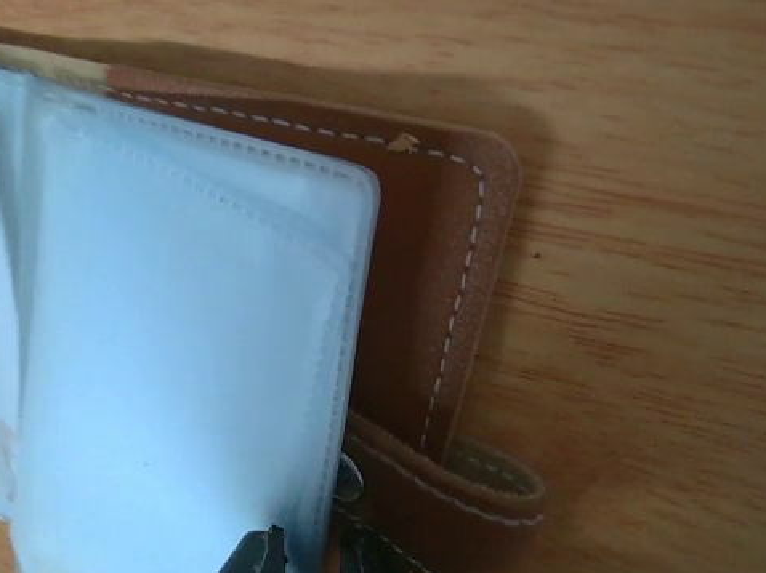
Imagine looking back at the camera from the far side of the scene. Would the snap strap near 481,514 be on your left or right compared to the sleeve near 185,362?
Answer:
left
Which way would a fan aimed from the sleeve near 185,362 at the snap strap near 481,514 push the air, right or left as seen by the camera?
Answer:
right
